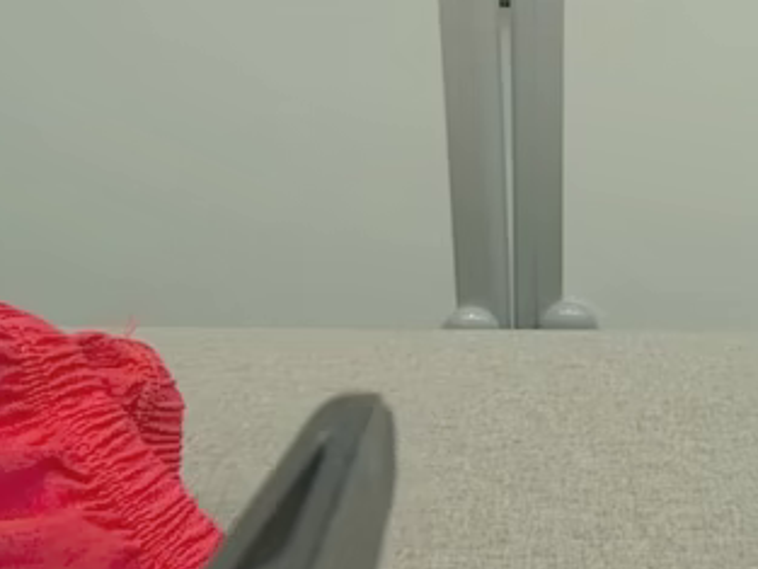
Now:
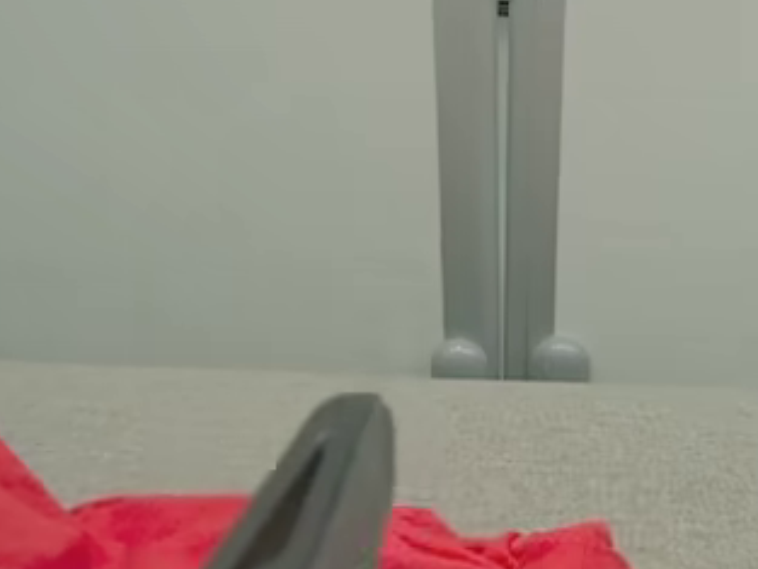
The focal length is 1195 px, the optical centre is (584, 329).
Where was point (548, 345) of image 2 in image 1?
[556, 309]
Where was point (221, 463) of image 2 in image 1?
[236, 409]
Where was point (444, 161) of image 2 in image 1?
[451, 133]
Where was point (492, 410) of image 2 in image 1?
[504, 352]
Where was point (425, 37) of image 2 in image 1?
[428, 11]
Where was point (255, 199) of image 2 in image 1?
[270, 177]
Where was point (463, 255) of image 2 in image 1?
[472, 225]
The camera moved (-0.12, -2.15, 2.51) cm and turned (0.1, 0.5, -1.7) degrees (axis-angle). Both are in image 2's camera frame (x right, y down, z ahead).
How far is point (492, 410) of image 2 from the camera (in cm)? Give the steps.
In image 1: (504, 352)
Lens distortion: small
Without the rotation = (504, 352) rotated by (-0.1, -0.5, 1.7) degrees = (493, 352)
Shift in y = 352 - 410 = -58 px
Pixels from centre = 352 - 329 = 23 px
Depth = (focal length * move down - pixels from centre * move ahead) / shift = (1195 * (-2.15) - 23 * 2.51) / (-58) = (-2569.25 - 57.73) / (-58) = -2626.98 / (-58) = 45.3 cm
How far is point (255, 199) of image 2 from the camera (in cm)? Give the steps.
In image 1: (270, 177)
Lens distortion: small
Without the rotation = (270, 177) rotated by (-0.1, -0.5, 1.7) degrees = (264, 169)
Shift in y = 169 - 199 = -30 px
Pixels from centre = 169 - 329 = -160 px
Depth = (focal length * move down - pixels from centre * move ahead) / shift = (1195 * (-2.15) - (-160) * 2.51) / (-30) = (-2569.25 - (-401.6)) / (-30) = -2167.65 / (-30) = 72.3 cm
